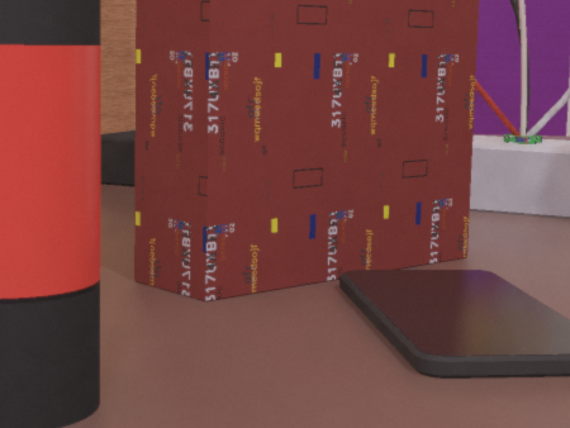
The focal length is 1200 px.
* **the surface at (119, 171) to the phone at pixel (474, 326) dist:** 51.0 cm
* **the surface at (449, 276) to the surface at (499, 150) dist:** 27.9 cm
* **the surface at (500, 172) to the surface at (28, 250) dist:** 53.1 cm
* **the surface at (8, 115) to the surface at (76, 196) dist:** 3.3 cm
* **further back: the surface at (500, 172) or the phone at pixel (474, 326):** The surface at (500, 172)
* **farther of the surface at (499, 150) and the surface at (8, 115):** The surface at (499, 150)
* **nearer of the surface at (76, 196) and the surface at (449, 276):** The surface at (76, 196)
